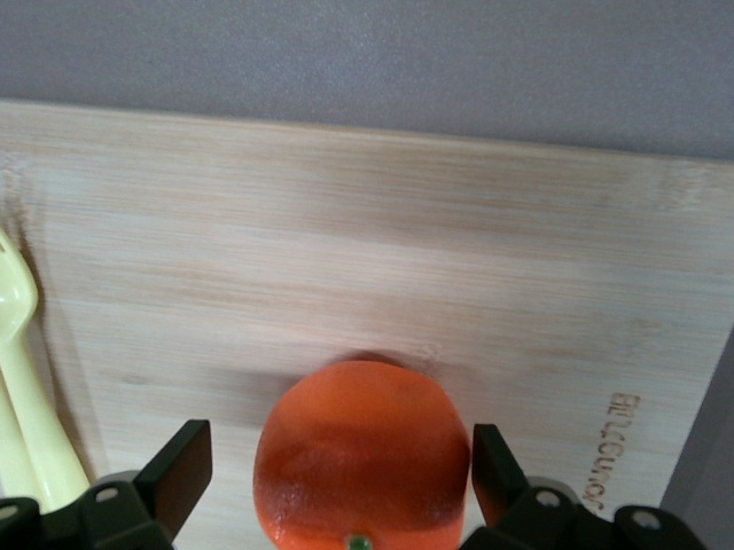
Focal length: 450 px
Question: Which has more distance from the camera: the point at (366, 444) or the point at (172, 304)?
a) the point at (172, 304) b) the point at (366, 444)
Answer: a) the point at (172, 304)

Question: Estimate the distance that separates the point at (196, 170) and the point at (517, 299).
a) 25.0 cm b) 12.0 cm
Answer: b) 12.0 cm

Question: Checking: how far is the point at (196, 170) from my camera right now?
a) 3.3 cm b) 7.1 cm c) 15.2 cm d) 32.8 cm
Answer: c) 15.2 cm

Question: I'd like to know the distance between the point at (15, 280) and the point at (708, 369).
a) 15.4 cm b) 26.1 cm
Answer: b) 26.1 cm

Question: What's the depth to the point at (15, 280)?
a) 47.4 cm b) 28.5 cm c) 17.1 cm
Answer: c) 17.1 cm

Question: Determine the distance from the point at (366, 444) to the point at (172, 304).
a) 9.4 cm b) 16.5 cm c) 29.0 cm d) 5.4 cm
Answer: a) 9.4 cm

